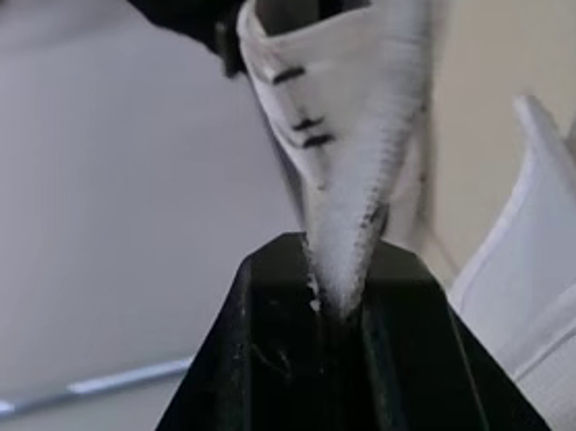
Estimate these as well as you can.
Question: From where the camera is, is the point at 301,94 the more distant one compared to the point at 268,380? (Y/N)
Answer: Y

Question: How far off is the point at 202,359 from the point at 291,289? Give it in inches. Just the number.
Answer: 0.4

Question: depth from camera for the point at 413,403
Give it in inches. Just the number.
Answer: 2.6

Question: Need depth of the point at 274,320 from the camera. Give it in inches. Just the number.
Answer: 2.8

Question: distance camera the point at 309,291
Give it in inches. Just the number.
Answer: 2.9

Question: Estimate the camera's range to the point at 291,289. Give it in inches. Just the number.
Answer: 2.9

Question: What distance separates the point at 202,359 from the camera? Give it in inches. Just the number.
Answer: 2.8

